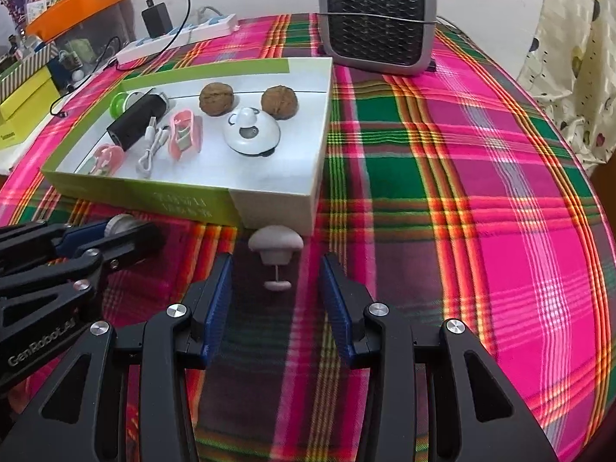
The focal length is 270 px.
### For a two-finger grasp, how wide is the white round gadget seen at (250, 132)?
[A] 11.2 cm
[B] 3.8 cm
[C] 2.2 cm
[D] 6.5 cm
B

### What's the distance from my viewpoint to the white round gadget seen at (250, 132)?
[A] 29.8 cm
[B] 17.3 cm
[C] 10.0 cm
B

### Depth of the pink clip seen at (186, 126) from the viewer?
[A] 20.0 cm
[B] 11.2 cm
A

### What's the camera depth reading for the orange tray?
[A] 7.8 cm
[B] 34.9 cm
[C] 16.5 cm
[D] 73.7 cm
B

